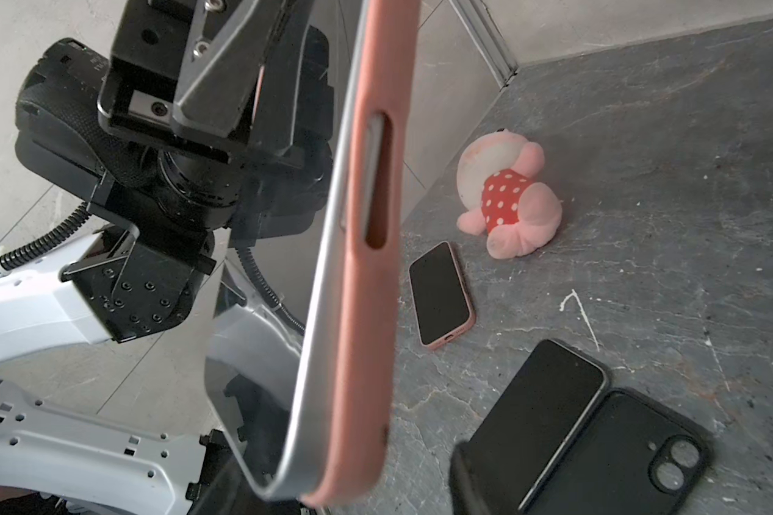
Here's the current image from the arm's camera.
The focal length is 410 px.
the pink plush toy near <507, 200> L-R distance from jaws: right 6.3 inches
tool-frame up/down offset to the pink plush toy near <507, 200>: down 3.8 inches
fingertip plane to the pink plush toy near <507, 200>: 14.4 inches
